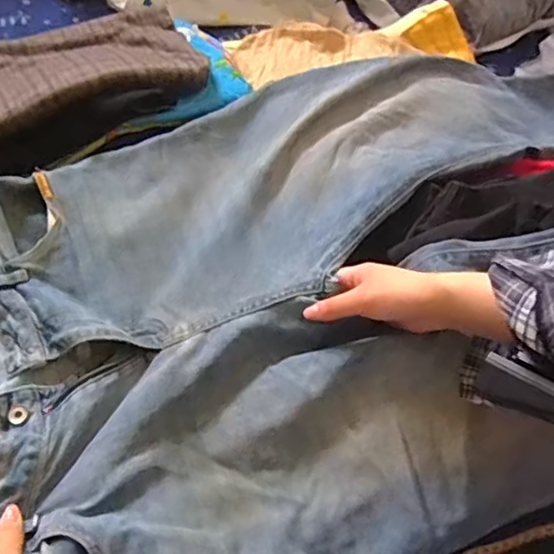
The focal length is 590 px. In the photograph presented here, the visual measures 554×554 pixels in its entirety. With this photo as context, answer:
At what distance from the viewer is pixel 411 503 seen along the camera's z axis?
50.8cm

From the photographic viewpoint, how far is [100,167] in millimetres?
637

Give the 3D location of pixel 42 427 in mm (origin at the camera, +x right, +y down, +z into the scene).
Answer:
(-199, 128, 480)

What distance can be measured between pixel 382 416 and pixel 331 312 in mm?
102

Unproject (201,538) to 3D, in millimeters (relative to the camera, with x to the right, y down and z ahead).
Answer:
(-60, 208, 454)

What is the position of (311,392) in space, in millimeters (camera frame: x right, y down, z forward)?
(30, 102, 519)

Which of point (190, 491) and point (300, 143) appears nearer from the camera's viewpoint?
point (190, 491)

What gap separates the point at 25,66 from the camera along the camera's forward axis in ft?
2.348

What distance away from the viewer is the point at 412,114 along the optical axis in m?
0.722

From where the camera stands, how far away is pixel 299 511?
0.494 m

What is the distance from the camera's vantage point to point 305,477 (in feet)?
1.671

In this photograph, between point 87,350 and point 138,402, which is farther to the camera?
point 87,350

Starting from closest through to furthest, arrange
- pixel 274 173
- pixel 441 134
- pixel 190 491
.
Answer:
pixel 190 491, pixel 274 173, pixel 441 134

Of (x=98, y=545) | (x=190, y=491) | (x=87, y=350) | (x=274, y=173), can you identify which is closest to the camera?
(x=98, y=545)

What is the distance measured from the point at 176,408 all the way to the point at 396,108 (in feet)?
1.411

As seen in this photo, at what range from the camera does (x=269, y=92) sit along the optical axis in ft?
2.359

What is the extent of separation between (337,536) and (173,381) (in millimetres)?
190

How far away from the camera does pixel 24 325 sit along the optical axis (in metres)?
0.536

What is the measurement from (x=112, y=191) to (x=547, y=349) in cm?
44.2

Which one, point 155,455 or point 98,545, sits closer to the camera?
point 98,545

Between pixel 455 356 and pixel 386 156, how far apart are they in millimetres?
242

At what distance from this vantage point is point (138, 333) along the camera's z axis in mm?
545

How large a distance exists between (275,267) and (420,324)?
0.149m
